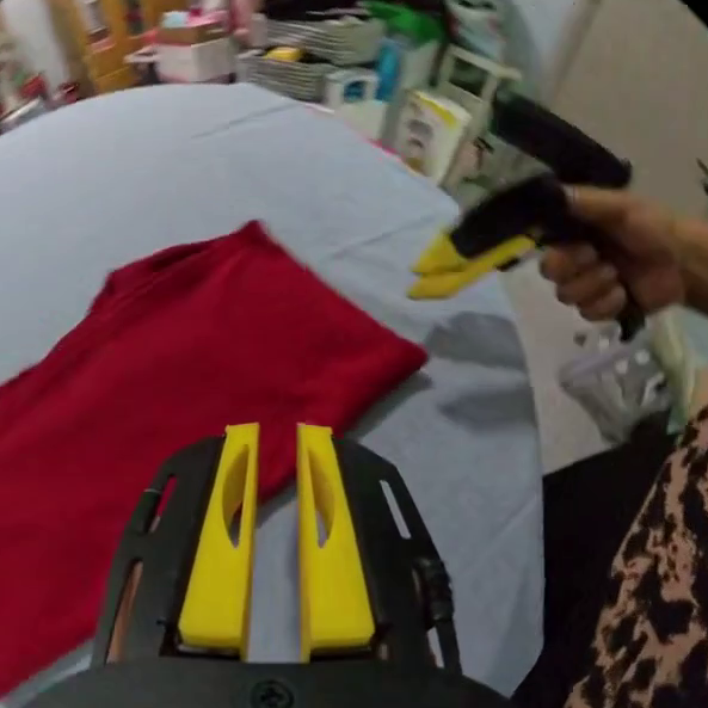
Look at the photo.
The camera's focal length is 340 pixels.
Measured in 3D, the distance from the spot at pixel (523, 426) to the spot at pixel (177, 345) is 30.5cm.
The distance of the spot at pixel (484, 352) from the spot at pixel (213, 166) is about 36.9cm.
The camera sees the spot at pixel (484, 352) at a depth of 31.5cm.
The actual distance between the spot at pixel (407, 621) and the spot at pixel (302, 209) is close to 36.8cm.
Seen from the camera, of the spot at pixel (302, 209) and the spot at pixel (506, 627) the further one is the spot at pixel (302, 209).
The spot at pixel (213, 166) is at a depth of 36.9cm.
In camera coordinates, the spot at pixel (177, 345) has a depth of 24.2cm.
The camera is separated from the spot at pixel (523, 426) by 29.0cm.
